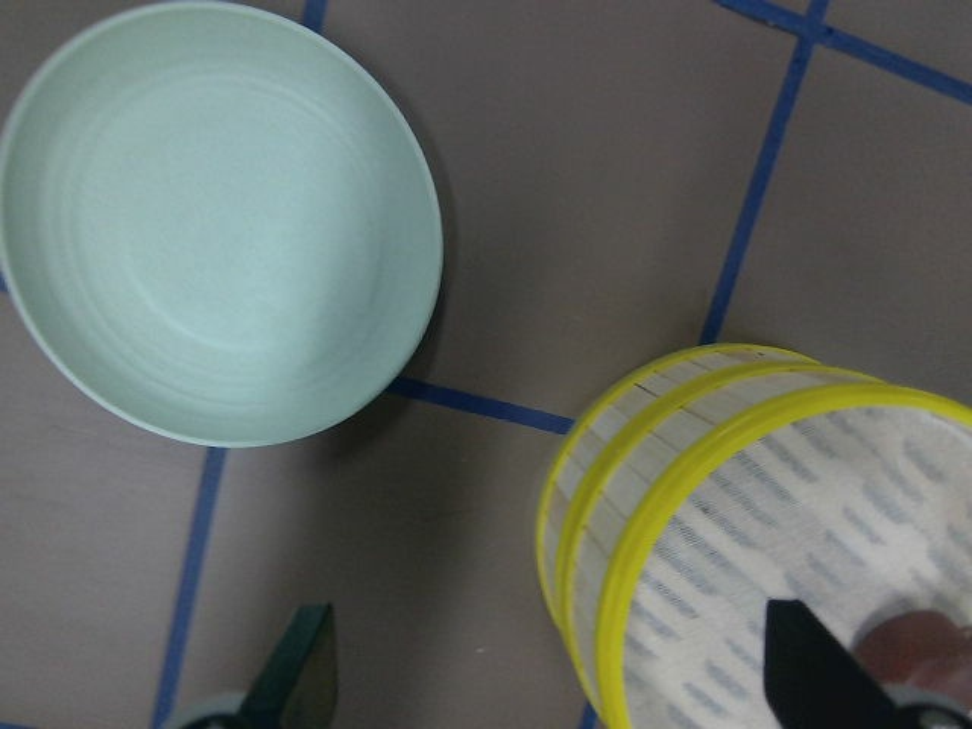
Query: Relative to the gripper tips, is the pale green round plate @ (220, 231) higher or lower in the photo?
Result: higher
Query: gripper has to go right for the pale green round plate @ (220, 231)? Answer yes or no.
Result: no
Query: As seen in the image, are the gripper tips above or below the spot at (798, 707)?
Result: above
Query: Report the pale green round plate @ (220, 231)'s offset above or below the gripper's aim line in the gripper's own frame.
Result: 10.3 cm up
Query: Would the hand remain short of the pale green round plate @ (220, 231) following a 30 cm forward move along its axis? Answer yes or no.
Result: no
